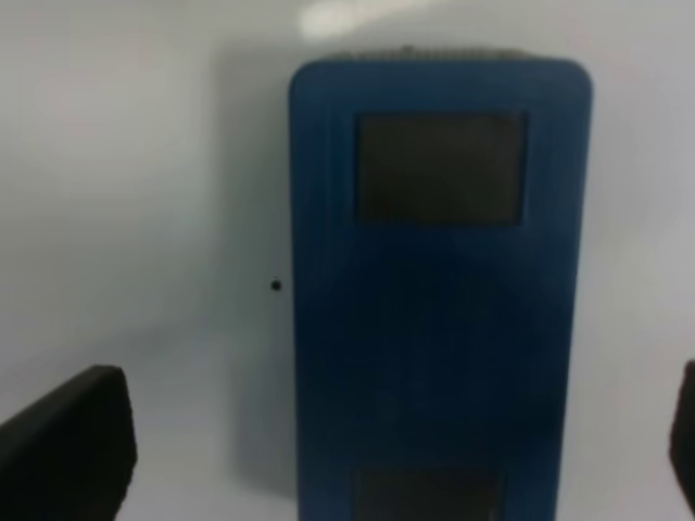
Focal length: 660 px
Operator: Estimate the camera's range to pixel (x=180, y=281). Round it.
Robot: Looks like 15 cm.
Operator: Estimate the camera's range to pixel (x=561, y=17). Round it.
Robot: Looks like 14 cm.
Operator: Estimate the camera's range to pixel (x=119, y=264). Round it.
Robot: Looks like 15 cm.
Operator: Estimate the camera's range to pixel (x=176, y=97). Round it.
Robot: Looks like 15 cm.
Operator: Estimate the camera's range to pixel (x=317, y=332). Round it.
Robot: Looks like 12 cm.
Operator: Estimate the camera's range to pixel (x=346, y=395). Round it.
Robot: Looks like 12 cm.
